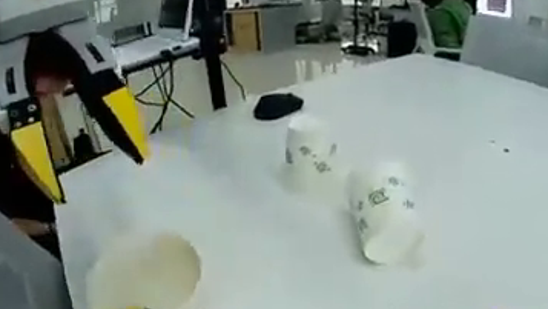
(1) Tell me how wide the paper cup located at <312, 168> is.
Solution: roughly 6.0 centimetres
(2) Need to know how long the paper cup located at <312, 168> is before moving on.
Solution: roughly 8.9 centimetres
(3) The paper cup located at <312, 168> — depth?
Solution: roughly 36.5 centimetres
